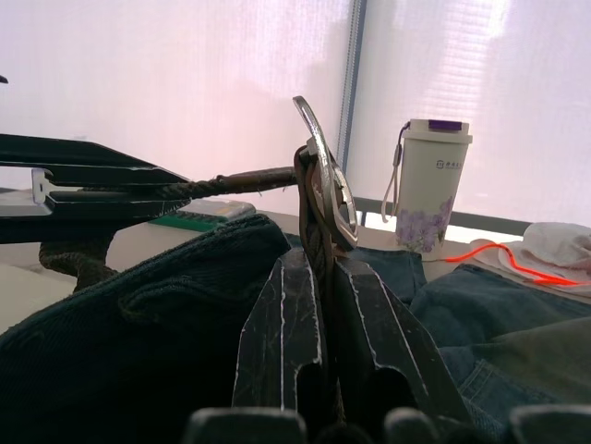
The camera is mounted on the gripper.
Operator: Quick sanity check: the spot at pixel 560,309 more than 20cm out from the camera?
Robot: Yep.
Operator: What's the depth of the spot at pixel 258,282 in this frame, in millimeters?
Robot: Approximately 103mm.
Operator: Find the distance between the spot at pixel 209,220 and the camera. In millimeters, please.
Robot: Estimated at 536mm.
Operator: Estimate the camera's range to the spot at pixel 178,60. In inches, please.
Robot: Maybe 36.2in.
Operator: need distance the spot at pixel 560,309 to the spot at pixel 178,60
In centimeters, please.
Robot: It's about 93.4cm.
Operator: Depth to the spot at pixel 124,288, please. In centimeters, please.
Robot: 9.1cm from the camera.
